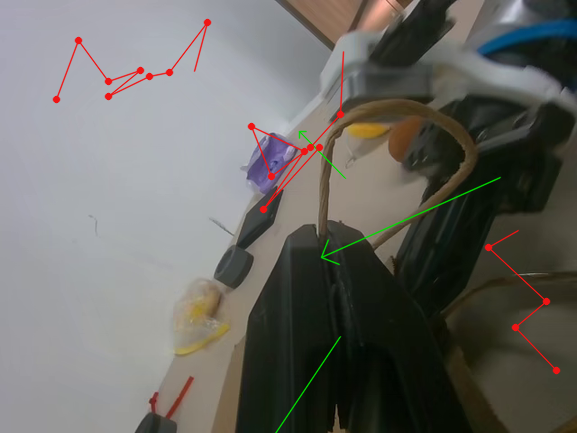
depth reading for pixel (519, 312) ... 165 millimetres.
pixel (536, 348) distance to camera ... 151 millimetres.
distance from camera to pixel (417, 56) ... 131 millimetres.
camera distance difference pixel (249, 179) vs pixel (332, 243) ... 666 millimetres.
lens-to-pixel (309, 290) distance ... 65 millimetres.
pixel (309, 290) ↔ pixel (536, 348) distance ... 141 millimetres.
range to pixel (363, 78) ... 132 millimetres.
